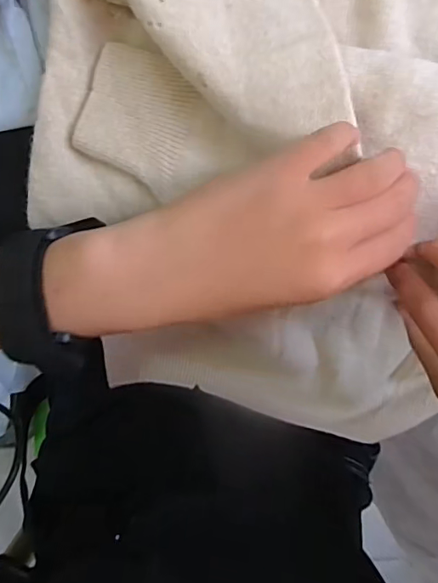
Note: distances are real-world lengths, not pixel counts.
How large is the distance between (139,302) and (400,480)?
992 mm

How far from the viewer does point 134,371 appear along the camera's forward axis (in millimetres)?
428

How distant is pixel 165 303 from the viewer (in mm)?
191

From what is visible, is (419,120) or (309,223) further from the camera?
(419,120)

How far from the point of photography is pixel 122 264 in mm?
185

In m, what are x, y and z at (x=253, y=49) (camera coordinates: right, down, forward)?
(0.017, -0.121, 0.224)

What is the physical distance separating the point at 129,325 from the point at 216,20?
6.07 inches

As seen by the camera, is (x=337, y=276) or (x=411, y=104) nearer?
(x=337, y=276)

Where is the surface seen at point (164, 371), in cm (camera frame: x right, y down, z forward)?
(-4.9, 6.6, 42.8)

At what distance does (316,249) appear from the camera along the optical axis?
18.3cm

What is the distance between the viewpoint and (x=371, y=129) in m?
0.244

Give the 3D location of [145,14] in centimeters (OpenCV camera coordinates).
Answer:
(-3.6, -13.4, 21.1)

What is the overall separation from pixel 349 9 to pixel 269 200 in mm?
143

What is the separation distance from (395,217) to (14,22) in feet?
0.718

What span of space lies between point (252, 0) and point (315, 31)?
0.117ft

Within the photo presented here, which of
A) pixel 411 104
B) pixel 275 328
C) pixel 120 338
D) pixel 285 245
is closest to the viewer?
pixel 285 245

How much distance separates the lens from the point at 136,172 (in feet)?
0.828

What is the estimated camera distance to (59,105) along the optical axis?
239 millimetres

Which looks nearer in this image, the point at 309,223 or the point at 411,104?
the point at 309,223

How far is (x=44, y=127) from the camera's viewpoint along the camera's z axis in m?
0.242

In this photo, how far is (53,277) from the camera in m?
0.191

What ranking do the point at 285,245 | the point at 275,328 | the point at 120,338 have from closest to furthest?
the point at 285,245
the point at 275,328
the point at 120,338
